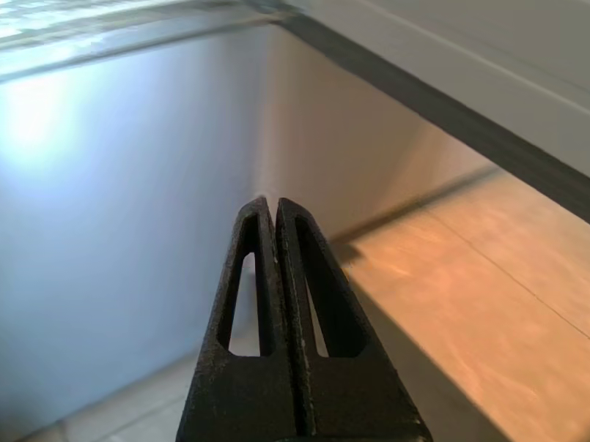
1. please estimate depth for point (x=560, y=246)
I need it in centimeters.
148.2
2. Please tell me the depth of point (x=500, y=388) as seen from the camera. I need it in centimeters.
113.0
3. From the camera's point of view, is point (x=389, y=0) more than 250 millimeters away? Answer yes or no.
Yes
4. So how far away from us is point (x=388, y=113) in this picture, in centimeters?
105.0
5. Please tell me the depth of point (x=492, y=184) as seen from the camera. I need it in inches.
65.0
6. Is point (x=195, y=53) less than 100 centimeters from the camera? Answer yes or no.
Yes
